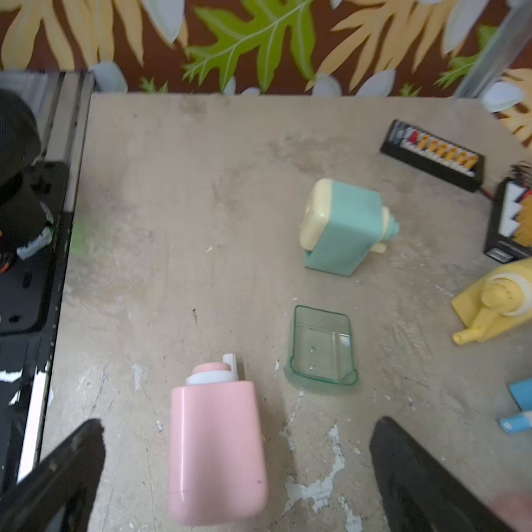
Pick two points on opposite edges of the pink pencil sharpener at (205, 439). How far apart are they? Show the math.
Real span ≈ 5.2 cm
Edges: (170, 442), (262, 436)
Span in the image = √((262 - 170)² + (442 - 436)²) = 92 px
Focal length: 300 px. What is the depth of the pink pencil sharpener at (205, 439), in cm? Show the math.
Depth = focal length × real span / span in the image = 300 × 5.2 / 92 = 17.0 cm
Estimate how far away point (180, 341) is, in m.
0.272
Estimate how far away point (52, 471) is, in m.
0.072
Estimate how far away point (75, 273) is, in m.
0.297
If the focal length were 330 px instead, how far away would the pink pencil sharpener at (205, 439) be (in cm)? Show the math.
Depth = focal length × real span / span in the image = 330 × 5.2 / 92 = 18.7 cm
